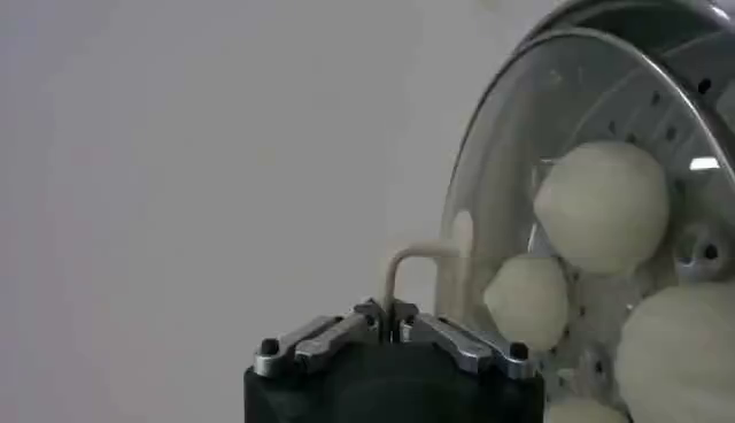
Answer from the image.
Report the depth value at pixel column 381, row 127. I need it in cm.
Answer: Approximately 50.6 cm.
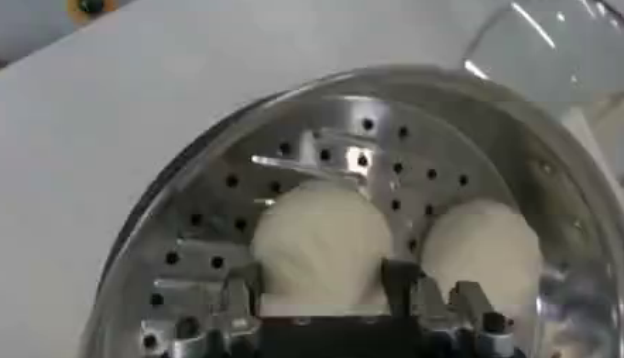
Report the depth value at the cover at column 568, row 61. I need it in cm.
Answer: Approximately 51.6 cm.
